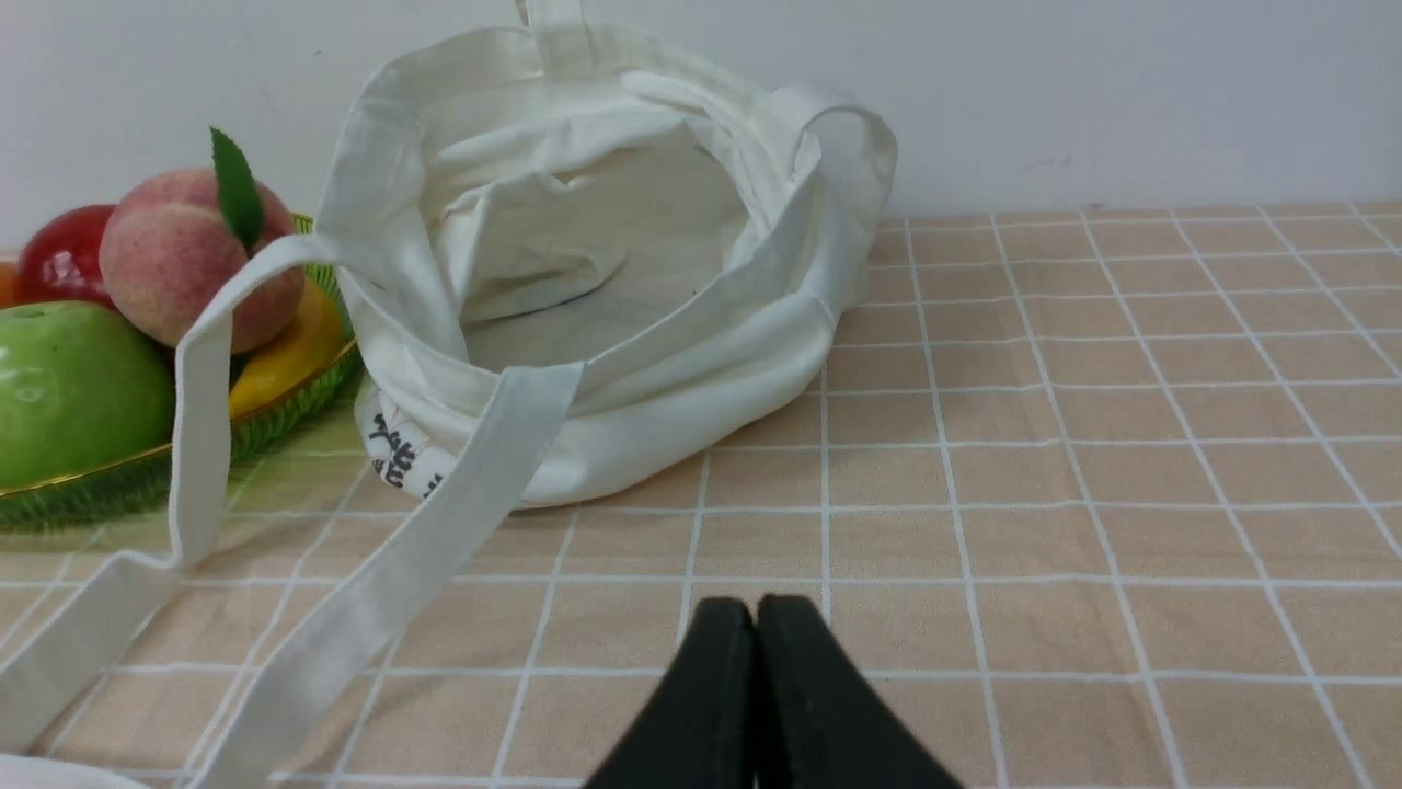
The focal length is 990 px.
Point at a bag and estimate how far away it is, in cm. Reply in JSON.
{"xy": [596, 231], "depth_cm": 53.1}
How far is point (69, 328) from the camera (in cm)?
40.1
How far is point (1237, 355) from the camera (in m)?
0.457
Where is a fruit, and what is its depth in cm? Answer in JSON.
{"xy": [84, 379], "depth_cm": 39.8}
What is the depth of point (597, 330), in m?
0.515
